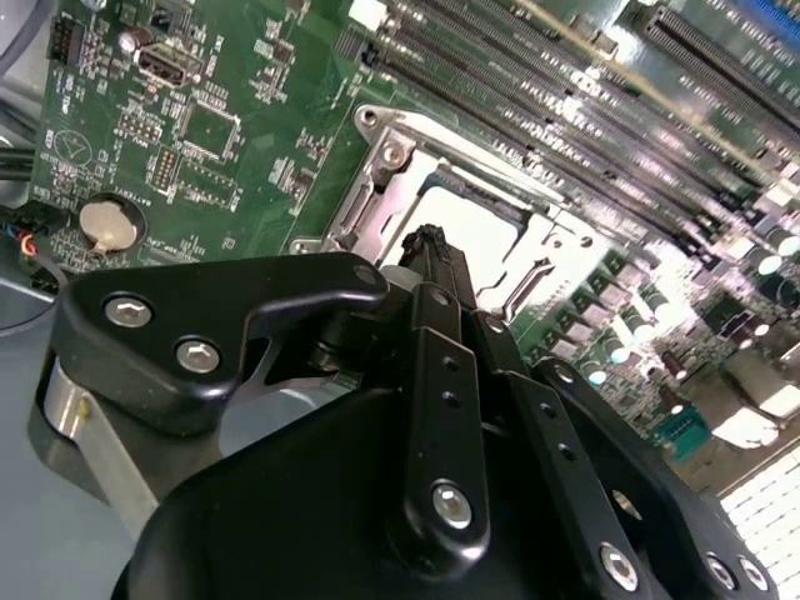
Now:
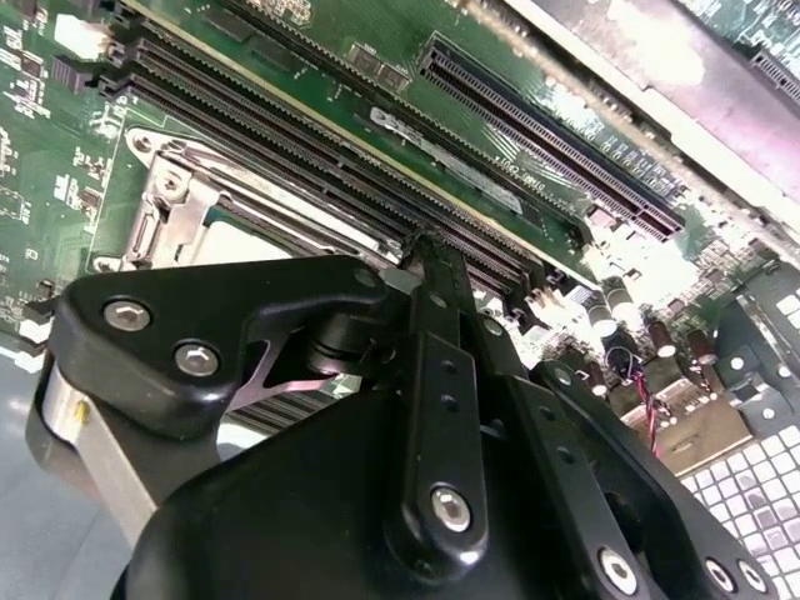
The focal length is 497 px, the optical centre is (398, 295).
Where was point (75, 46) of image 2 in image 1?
[366, 20]
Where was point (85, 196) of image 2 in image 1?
[299, 177]
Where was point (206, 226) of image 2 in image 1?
[419, 195]
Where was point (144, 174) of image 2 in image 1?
[363, 149]
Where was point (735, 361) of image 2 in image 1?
out of view
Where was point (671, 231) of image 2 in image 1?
out of view
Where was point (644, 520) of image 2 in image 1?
on the gripper
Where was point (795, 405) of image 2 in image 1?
out of view
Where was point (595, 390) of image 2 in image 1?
[760, 329]
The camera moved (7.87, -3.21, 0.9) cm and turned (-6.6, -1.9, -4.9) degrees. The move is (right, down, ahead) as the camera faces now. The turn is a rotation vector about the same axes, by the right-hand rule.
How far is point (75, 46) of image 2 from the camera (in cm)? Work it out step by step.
Same point in image 1: (366, 20)
Lens distortion: small
With the camera's turn undone = (366, 20) rotated by (6.6, 1.9, 4.9) degrees = (409, -61)
Parallax in x = 409 - 75 = 334 px
Pixels from centre = 409 - 398 = 11 px
Depth = (focal length × move right - pixels from centre × move ahead) / parallax = (497 × 7.87 - 11 × 0.9) / 334 = (3911.39 - 9.9) / 334 = 3901.49 / 334 = 11.7 cm
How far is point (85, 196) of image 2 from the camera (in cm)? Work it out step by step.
Same point in image 1: (299, 177)
Lens distortion: small
With the camera's turn undone = (299, 177) rotated by (6.6, 1.9, 4.9) degrees = (326, 108)
Parallax in x = 326 - 85 = 241 px
Pixels from centre = 326 - 398 = -72 px
Depth = (focal length × move right - pixels from centre × move ahead) / parallax = (497 × 7.87 - (-72) × 0.9) / 241 = (3911.39 - (-64.8)) / 241 = 3976.19 / 241 = 16.5 cm
